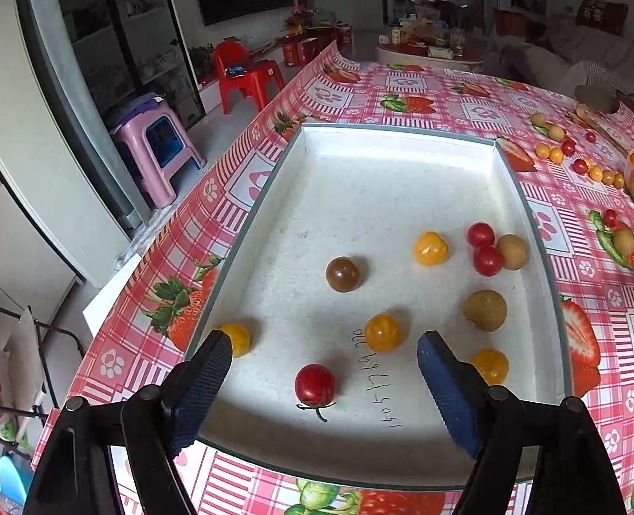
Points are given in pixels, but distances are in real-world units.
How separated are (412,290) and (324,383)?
8.7cm

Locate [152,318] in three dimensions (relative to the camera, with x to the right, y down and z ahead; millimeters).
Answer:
(-109, 40, 164)

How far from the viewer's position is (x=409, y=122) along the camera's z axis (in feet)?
1.106

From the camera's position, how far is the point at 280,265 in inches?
8.15

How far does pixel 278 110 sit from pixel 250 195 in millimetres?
133

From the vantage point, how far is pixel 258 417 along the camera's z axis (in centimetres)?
14.1

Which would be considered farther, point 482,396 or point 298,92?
point 298,92

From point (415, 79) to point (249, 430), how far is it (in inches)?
23.23

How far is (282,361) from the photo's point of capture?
0.529ft

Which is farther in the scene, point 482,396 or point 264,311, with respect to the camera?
point 264,311

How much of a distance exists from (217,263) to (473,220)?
8.24 inches

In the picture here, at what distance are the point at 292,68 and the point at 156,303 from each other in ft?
10.015

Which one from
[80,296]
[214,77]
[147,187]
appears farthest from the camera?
[214,77]

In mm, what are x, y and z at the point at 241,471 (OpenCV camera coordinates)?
(-43, 119, 124)

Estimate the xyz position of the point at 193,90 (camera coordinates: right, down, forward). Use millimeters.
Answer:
(-857, -1150, 1609)

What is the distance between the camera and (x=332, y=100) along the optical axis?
399 mm

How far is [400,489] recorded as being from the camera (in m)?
0.087

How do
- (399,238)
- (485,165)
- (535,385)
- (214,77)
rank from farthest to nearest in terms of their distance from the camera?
(214,77), (485,165), (399,238), (535,385)

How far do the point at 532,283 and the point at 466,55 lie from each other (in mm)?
1936

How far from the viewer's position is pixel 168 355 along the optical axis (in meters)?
0.164

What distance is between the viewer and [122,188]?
3.221ft

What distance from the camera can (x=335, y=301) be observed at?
0.182m

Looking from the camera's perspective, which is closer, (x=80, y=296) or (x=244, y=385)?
(x=244, y=385)
